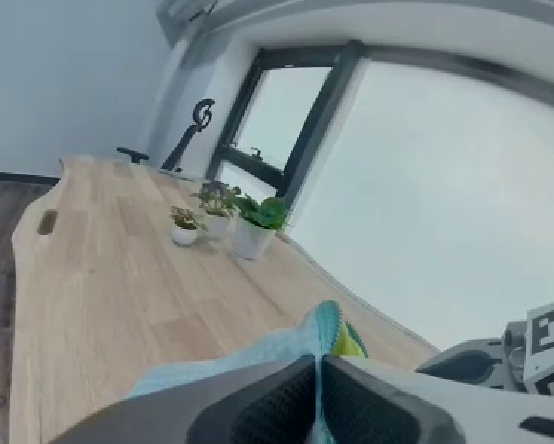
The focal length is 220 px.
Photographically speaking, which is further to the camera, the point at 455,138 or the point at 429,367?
the point at 455,138

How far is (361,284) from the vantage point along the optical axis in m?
0.992

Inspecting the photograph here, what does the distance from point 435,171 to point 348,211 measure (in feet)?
1.486

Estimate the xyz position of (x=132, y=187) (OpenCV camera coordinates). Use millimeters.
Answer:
(-499, -125, 733)

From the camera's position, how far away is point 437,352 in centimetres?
43.1

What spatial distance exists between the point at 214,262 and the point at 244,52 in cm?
185.0

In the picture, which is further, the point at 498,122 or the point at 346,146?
the point at 346,146

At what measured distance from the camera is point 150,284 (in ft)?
1.145

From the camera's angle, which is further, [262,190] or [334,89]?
[262,190]

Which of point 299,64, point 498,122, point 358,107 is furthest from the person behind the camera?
point 299,64

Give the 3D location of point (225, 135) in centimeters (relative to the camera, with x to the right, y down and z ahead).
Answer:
(-44.0, -71.9, 185.0)

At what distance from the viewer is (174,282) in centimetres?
37.6

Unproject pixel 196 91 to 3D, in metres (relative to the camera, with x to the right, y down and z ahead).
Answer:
(-0.685, -1.090, 1.757)

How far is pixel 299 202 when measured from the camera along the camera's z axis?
1.301m

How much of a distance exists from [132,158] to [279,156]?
1163 millimetres

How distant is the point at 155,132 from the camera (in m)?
2.049

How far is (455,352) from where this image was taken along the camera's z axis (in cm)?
18.0

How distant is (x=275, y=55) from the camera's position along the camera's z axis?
1555 millimetres

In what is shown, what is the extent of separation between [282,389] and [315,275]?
0.574 m

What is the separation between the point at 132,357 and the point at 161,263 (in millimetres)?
217

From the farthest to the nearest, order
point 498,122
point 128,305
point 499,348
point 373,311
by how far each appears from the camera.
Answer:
point 498,122 > point 373,311 > point 128,305 > point 499,348

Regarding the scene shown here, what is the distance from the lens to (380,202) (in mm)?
972

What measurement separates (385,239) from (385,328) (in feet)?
1.802
